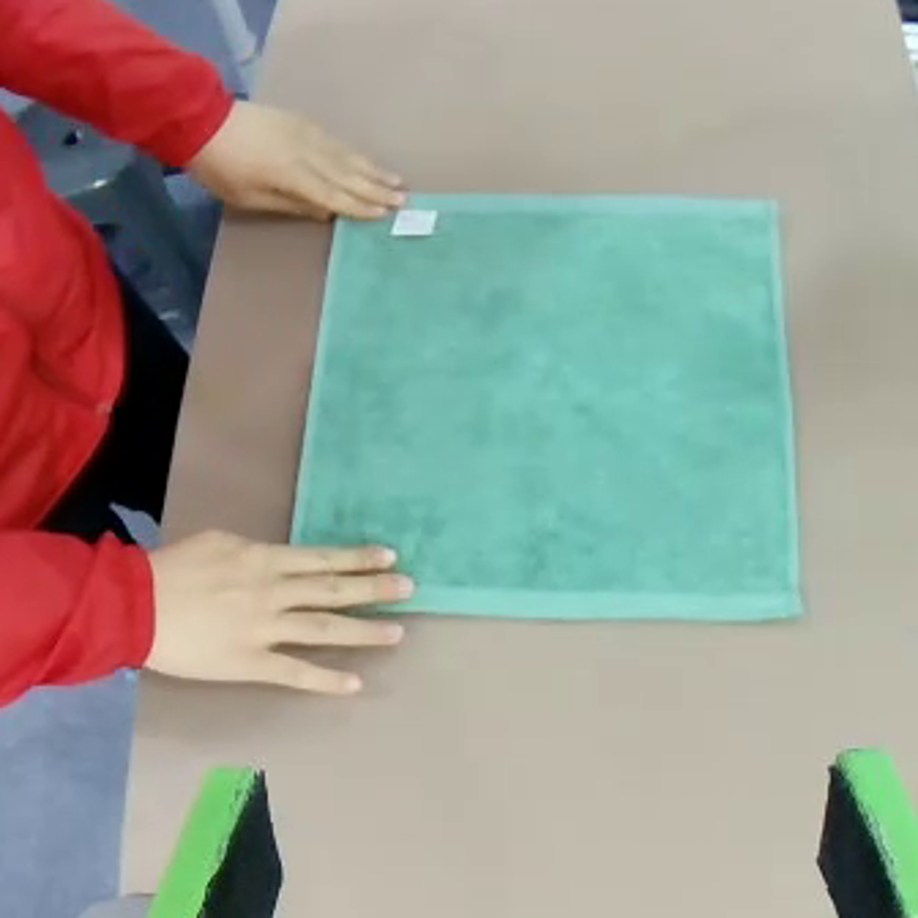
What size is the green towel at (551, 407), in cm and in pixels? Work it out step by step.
Physical size: about 34.7 cm
Opposite edges: (308, 404), (789, 411)
Size in pixels = sqrt((789 - 308)^2 + (411 - 404)^2) = 481 px
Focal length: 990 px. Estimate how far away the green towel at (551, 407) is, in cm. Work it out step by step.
Depth = focal length * physical size / size in pixels = 990 * 34.7 / 481 = 71.4 cm
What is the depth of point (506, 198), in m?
0.764
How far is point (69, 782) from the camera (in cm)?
150.0
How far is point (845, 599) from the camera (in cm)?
64.0
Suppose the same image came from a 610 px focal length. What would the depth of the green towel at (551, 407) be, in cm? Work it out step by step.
Depth = focal length * physical size / size in pixels = 610 * 34.7 / 481 = 44.0 cm
